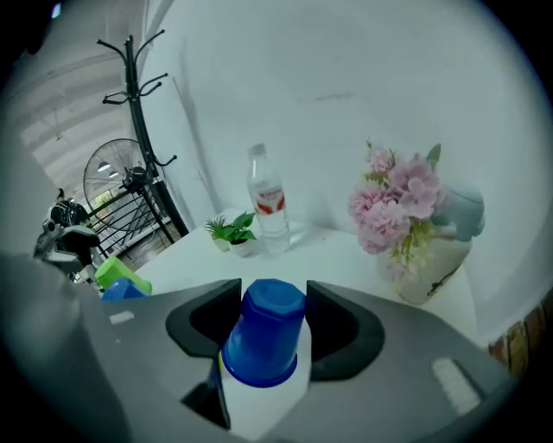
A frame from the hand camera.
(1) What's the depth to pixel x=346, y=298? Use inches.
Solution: 2.4
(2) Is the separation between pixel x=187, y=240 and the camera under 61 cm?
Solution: yes
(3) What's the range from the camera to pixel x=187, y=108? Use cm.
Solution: 41.1
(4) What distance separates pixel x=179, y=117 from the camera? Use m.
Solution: 0.474
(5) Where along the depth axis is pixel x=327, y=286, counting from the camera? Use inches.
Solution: 3.1
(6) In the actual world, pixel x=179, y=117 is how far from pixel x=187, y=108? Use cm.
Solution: 12.2
